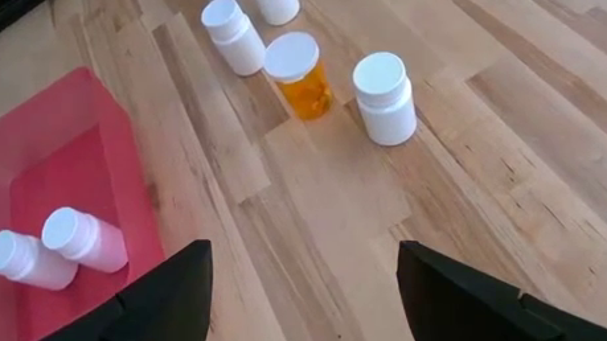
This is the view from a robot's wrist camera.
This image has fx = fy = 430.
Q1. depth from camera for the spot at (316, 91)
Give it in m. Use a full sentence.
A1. The camera sees the spot at (316, 91) at a depth of 0.359 meters.

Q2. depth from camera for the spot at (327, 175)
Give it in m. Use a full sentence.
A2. The camera sees the spot at (327, 175) at a depth of 0.359 meters.

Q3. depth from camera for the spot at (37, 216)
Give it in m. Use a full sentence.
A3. The camera sees the spot at (37, 216) at a depth of 0.439 meters.

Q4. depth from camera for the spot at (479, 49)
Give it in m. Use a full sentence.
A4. The camera sees the spot at (479, 49) at a depth of 0.369 meters.

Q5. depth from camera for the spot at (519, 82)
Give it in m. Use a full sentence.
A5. The camera sees the spot at (519, 82) at a depth of 0.345 meters.

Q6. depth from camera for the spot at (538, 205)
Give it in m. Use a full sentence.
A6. The camera sees the spot at (538, 205) at a depth of 0.301 meters.

